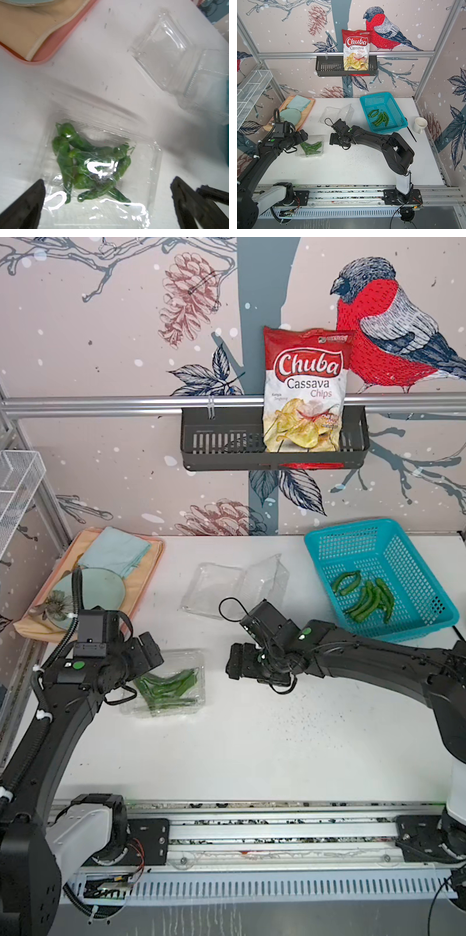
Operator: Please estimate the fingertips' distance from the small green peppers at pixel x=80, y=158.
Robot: 9.0 centimeters
